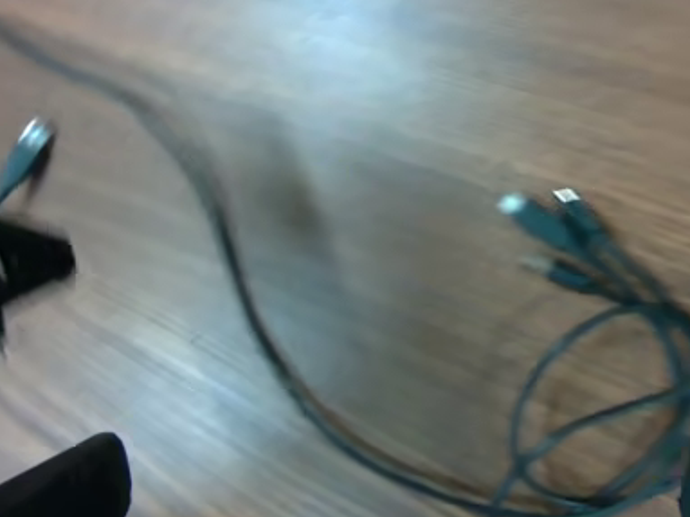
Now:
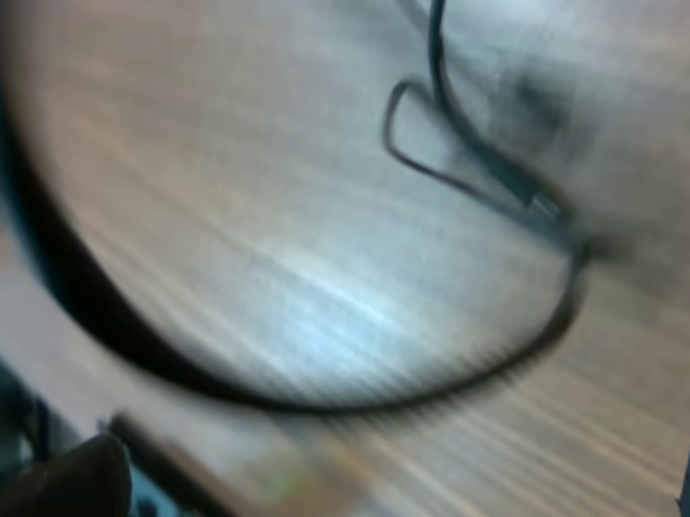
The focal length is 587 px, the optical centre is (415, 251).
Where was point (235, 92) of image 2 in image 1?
[88, 166]
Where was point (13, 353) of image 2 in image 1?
out of view
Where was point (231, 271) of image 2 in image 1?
[76, 346]
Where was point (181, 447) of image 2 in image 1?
out of view
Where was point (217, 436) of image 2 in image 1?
out of view
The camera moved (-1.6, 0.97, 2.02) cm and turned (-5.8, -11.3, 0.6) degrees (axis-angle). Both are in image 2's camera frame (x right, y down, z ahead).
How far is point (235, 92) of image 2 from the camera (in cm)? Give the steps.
Same point in image 1: (88, 166)
Lens distortion: small
Corrected for the turn = (88, 166) rotated by (5.8, 11.3, -0.6) degrees = (221, 117)
Parallax in y = 117 - 92 = 25 px
Pixels from centre = 117 - 251 = -134 px
Depth = (focal length * move down - pixels from centre * move ahead) / parallax = (587 * 0.97 - (-134) * 2.02) / 25 = (569.39 - (-270.68)) / 25 = 840.07 / 25 = 33.6 cm
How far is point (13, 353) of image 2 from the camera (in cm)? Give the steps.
Same point in image 1: out of view, so can't triangulate
Estimated depth: about 57.9 cm
